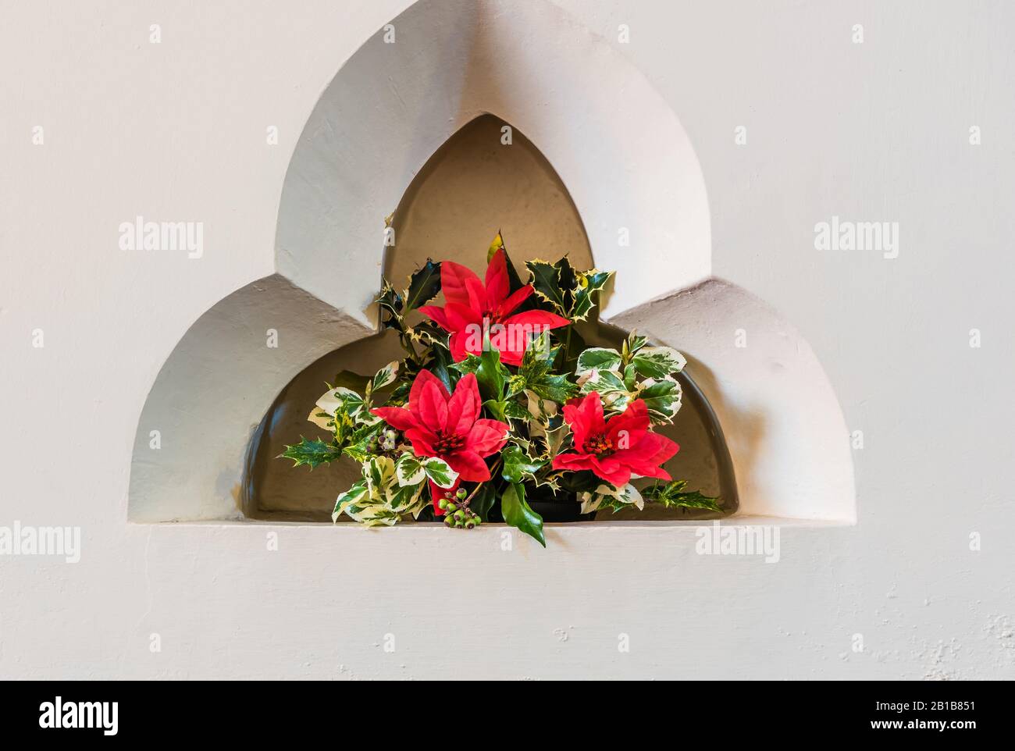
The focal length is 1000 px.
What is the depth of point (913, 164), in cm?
131.8
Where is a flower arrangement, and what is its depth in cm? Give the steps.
Position in the image: (501, 403)
Edge pixels: (310, 415), (678, 396)
Apparent size = sqrt((678 - 310)^2 + (415 - 396)^2) = 368 px
Actual size: about 48.7 cm
Distance = focal length * actual size / apparent size = 1000 * 48.7 / 368 = 132.3 cm
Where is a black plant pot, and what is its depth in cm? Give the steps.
Position in the image: (552, 506)
Edge pixels: (491, 511), (595, 513)
Apparent size = sqrt((595 - 491)^2 + (513 - 511)^2) = 104 px
Actual size: about 14.1 cm
Distance = focal length * actual size / apparent size = 1000 * 14.1 / 104 = 135.6 cm
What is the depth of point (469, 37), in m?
1.394
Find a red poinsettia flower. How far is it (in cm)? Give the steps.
Position in the image: (487, 311)
Edge pixels: (440, 288), (565, 325)
Apparent size = sqrt((565 - 440)^2 + (325 - 288)^2) = 130 px
Actual size: about 18.0 cm
Distance = focal length * actual size / apparent size = 1000 * 18.0 / 130 = 138.5 cm
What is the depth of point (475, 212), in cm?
153.5
